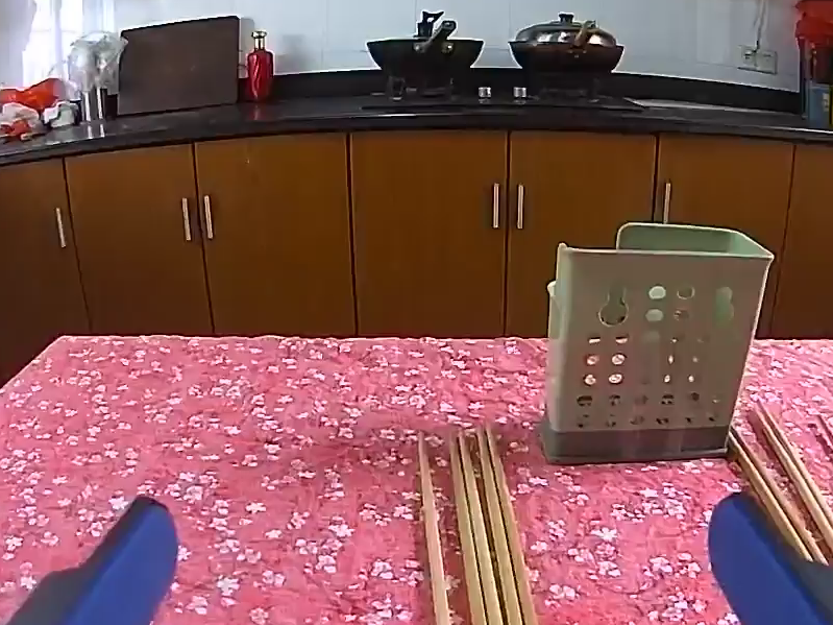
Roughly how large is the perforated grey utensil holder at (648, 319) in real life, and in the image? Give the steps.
Real size ≈ 15.8 cm
Edge pixels: (649, 461), (663, 224)
Size in the image = sqrt((663 - 649)^2 + (461 - 224)^2) = 237 px
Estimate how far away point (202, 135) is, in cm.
143.0
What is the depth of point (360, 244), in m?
1.564
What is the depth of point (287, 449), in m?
0.422
